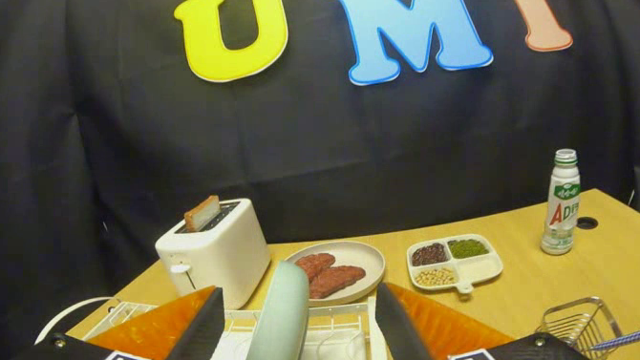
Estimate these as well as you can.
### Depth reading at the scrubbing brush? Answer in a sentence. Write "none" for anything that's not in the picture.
none

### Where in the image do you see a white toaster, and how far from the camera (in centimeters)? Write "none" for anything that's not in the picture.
(214,252), 43.1 centimetres

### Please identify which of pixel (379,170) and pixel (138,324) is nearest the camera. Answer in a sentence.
The nearer one is pixel (138,324).

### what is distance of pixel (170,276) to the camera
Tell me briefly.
42.8 centimetres or so.

